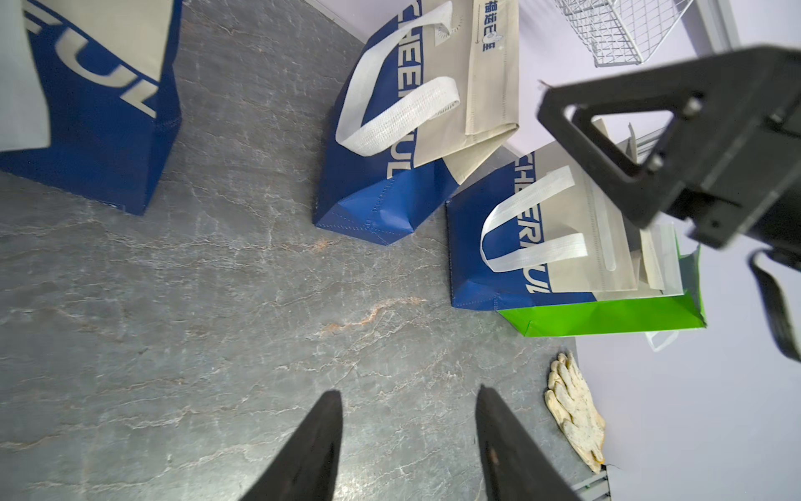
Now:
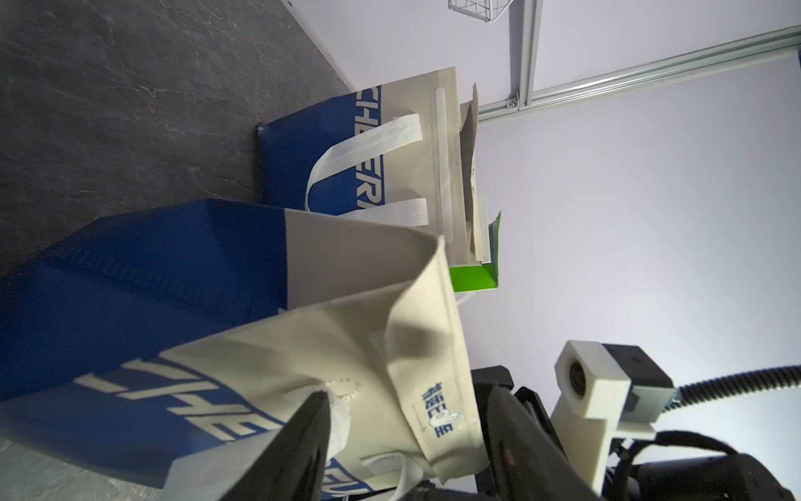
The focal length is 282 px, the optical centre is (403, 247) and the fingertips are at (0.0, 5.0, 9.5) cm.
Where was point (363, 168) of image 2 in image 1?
[523, 216]
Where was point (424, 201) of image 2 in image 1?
[580, 235]
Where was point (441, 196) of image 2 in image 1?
[599, 229]
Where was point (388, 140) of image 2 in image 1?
[543, 191]
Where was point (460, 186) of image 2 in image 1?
[619, 218]
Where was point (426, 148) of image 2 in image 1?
[579, 191]
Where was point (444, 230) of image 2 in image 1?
[606, 261]
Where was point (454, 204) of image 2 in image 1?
[614, 235]
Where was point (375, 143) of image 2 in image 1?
[532, 196]
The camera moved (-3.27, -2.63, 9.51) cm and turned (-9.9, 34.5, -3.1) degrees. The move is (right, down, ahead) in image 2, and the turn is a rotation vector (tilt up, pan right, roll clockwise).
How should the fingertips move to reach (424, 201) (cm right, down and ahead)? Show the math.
Same point in image 1: (580, 235)
Lens distortion: small
Without the rotation = (580, 235) rotated by (9.9, -34.5, 3.1) degrees = (394, 194)
Shift in x = 394 - 424 = -30 px
Pixels from centre = 394 - 403 = -9 px
Depth = (focal length * move right - pixels from centre * move ahead) / shift = (282 * (-3.27) - (-9) * 9.51) / (-30) = (-922.14 - (-85.59)) / (-30) = -836.55 / (-30) = 27.9 cm
Right of the camera ≈ 2.0 cm
Down from the camera ≈ -4.2 cm
From the fingertips = (right, down, depth) - fingertips = (2.0, -4.2, 27.9) - (0.0, 5.0, 9.5) = (2.0, -9.2, 18.4) cm
Between the fingers? no
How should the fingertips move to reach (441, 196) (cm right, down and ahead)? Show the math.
Same point in image 1: (599, 229)
Lens distortion: small
Without the rotation = (599, 229) rotated by (9.9, -34.5, 3.1) degrees = (408, 190)
Shift in x = 408 - 441 = -33 px
Pixels from centre = 408 - 403 = 5 px
Depth = (focal length * move right - pixels from centre * move ahead) / shift = (282 * (-3.27) - 5 * 9.51) / (-33) = (-922.14 - 47.55) / (-33) = -969.69 / (-33) = 29.4 cm
Right of the camera ≈ 3.9 cm
Down from the camera ≈ -4.9 cm
From the fingertips = (right, down, depth) - fingertips = (3.9, -4.9, 29.4) - (0.0, 5.0, 9.5) = (3.9, -9.9, 19.9) cm
Between the fingers? no
